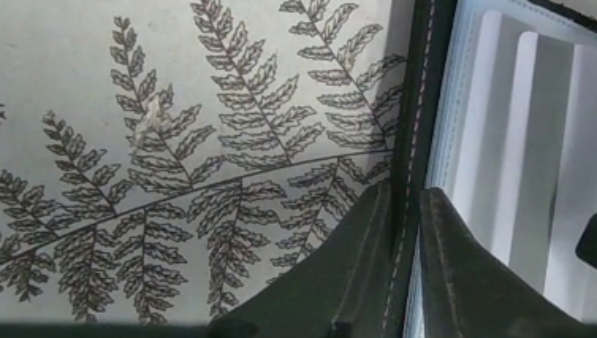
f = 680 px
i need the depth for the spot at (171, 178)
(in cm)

13.6

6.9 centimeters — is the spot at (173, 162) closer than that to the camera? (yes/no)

No.

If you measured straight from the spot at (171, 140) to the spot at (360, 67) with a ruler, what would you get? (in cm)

4.4

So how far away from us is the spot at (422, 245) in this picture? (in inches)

5.1

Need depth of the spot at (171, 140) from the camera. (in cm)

13.5

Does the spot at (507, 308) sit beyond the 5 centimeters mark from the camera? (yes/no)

Yes.

